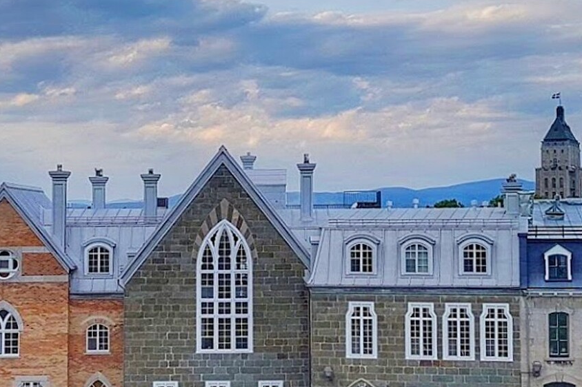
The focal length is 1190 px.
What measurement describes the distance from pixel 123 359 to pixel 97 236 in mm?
5487

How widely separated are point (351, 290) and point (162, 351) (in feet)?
26.2

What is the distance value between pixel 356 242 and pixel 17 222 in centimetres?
1397

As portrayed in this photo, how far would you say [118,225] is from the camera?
169 feet

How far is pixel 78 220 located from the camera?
51447 millimetres

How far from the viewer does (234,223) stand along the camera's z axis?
4765cm

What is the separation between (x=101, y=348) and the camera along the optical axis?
49332 millimetres

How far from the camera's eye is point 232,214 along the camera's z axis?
47607 mm

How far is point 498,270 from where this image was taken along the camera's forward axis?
4588cm

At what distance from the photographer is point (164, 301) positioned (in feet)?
157

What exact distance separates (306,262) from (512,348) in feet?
28.5

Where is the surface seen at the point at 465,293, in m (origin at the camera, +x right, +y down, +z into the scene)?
(6.68, 3.85, 45.78)

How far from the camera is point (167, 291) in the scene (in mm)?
47697

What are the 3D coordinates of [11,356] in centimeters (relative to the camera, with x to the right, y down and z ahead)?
(-1147, 668, 4899)

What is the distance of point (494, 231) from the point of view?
153 ft

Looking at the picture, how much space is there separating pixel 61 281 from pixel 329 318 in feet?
37.0

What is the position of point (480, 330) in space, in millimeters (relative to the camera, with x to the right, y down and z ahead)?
(7240, 5214, 45547)

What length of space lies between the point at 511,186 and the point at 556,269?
4.97 metres
